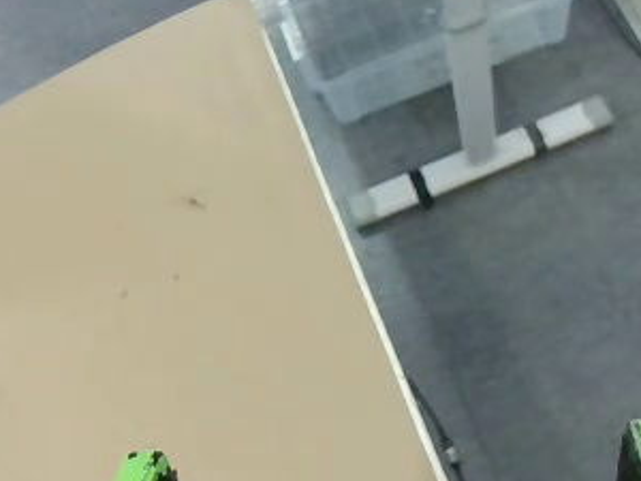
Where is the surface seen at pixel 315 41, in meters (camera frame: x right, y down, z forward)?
(-0.012, -0.369, 1.411)

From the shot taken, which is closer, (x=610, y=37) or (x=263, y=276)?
(x=263, y=276)

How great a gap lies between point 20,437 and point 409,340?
941 millimetres

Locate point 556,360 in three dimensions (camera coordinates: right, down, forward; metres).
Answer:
(0.386, 0.198, 1.224)

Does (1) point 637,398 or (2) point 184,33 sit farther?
(1) point 637,398

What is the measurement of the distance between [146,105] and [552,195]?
1001 millimetres

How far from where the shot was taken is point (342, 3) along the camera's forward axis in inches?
57.62

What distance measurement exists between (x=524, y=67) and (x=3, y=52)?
131.5 cm

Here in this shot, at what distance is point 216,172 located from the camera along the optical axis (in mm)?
441

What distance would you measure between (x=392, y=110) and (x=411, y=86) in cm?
6.5

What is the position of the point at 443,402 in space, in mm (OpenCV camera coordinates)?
(200, 267, 1242)

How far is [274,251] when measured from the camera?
0.41m

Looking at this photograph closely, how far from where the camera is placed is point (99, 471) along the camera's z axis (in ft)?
1.29

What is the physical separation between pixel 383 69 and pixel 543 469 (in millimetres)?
730

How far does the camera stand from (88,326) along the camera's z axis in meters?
0.42

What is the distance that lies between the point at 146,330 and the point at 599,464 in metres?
0.96

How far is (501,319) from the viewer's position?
1270mm

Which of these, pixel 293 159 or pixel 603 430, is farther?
pixel 603 430

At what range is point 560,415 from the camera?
1.19 m

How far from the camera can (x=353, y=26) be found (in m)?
1.44

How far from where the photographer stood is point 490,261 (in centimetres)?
131.0
